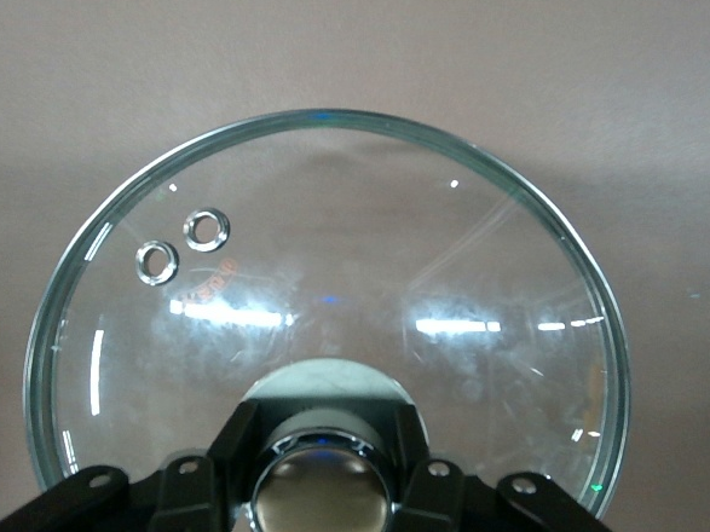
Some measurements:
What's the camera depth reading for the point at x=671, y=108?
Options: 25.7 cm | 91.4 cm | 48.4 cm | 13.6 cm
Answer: 25.7 cm
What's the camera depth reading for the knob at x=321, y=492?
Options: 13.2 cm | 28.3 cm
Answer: 13.2 cm
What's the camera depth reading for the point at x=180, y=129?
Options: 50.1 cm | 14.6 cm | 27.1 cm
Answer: 27.1 cm
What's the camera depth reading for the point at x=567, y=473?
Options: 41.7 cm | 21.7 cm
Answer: 21.7 cm
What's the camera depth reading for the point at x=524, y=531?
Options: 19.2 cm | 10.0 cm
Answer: 10.0 cm
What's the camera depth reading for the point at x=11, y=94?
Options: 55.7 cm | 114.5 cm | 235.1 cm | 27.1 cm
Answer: 27.1 cm
